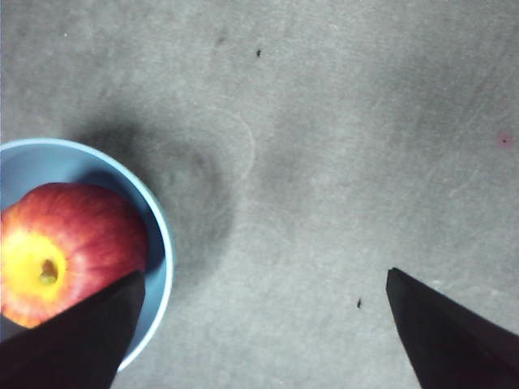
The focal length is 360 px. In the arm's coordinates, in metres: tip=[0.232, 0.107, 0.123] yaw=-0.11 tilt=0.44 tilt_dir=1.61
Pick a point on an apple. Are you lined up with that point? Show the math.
Apple: pixel (75, 237)
Going straight down, the gripper lands at: (277, 251)
Offset right in the image ≈ -0.086 m
Offset up in the image ≈ 0.012 m
Image right, in the arm's axes = (cos(yaw), sin(yaw)) = (cos(-0.11), sin(-0.11)) = (0.994, -0.110)
Image up, in the arm's axes = (-sin(yaw), cos(yaw)) = (0.110, 0.994)
Move = offset right × image right + offset up × image up = -0.086 × (0.994, -0.110) + 0.012 × (0.110, 0.994) = (-0.084, 0.021) m
New position = tip + move = (0.232, 0.107) + (-0.084, 0.021) = (0.148, 0.128) m
Length of the move = √((-0.084)² + 0.021²) = 0.087 m
Lined up (within 0.02 m)? 0.087 ≥ 0.02, so no
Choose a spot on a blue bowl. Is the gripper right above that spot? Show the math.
Blue bowl: pixel (31, 162)
Going straight down, the gripper lands at: (277, 251)
Offset right in the image ≈ -0.125 m
Offset up in the image ≈ 0.048 m
Image right, in the arm's axes = (cos(yaw), sin(yaw)) = (cos(-0.11), sin(-0.11)) = (0.994, -0.110)
Image up, in the arm's axes = (-sin(yaw), cos(yaw)) = (0.110, 0.994)
Move = offset right × image right + offset up × image up = -0.125 × (0.994, -0.110) + 0.048 × (0.110, 0.994) = (-0.119, 0.061) m
New position = tip + move = (0.232, 0.107) + (-0.119, 0.061) = (0.113, 0.168) m
Length of the move = √((-0.119)² + 0.061²) = 0.134 m
Lined up (within 0.02 m)? 0.134 ≥ 0.02, so no
